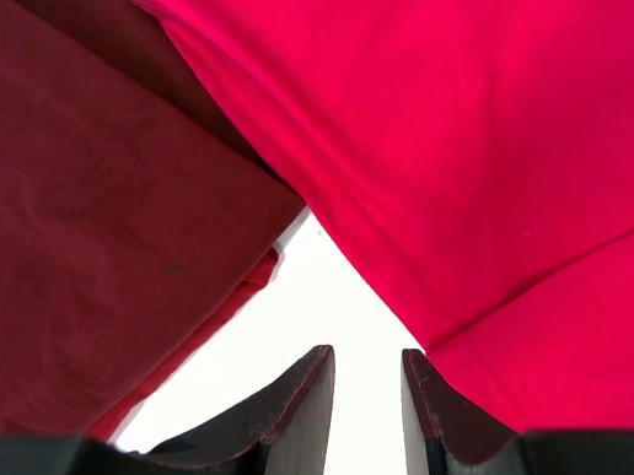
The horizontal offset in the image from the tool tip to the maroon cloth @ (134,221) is 4 inches left.
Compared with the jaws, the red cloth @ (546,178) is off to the right.
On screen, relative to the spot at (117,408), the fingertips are higher.
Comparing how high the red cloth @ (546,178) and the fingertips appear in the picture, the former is higher.
